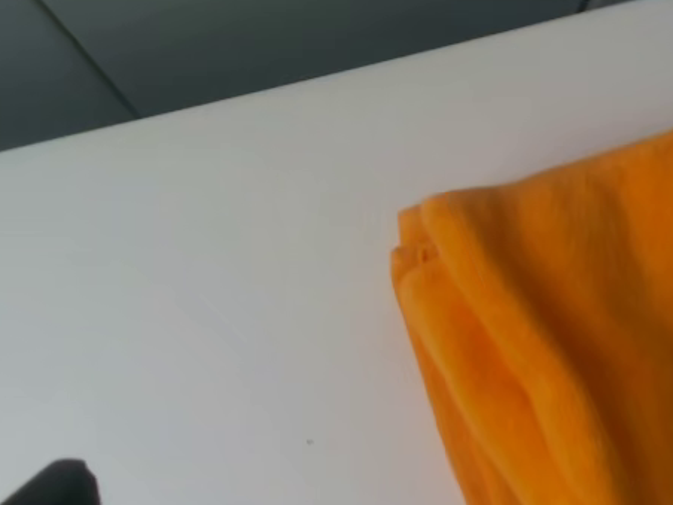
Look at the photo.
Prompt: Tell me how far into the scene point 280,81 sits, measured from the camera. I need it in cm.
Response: 75.0 centimeters

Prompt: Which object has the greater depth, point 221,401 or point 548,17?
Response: Point 548,17

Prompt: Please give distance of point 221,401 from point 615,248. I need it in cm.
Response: 19.0 centimeters

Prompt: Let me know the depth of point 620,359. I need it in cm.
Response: 34.8 centimeters

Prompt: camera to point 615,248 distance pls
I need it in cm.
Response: 36.9 centimeters

